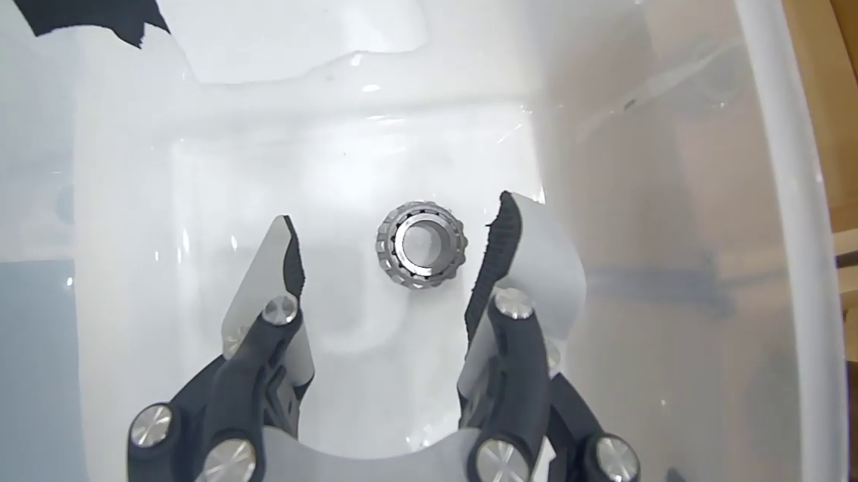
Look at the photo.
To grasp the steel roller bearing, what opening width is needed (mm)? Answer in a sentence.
A grasp on the steel roller bearing requires a jaw opening of about 40 millimeters.
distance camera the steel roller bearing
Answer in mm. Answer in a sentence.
The camera depth at the steel roller bearing is 163 millimeters.
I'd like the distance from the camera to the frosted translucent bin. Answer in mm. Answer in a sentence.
The z-distance from the camera to the frosted translucent bin is 122 millimeters.
